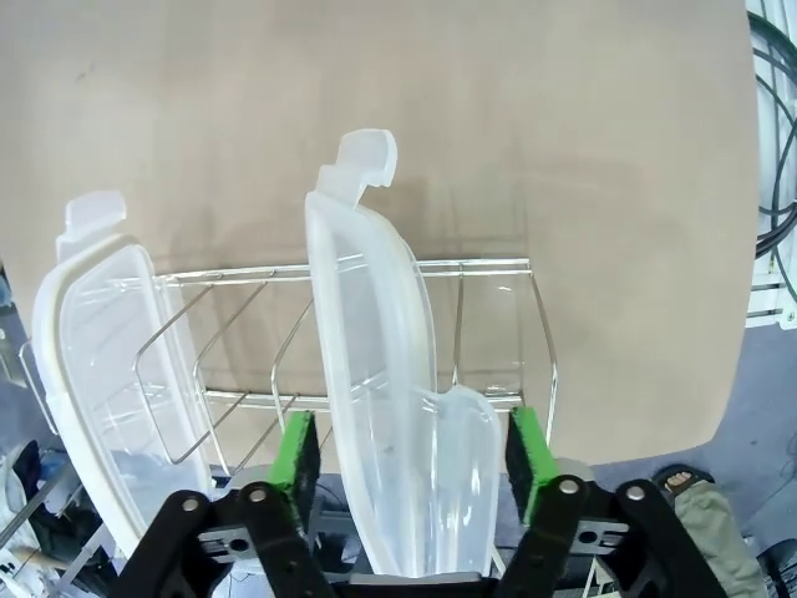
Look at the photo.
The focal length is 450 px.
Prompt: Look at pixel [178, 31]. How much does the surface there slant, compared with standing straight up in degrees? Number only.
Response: 90

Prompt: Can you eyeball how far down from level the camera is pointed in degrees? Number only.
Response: 66

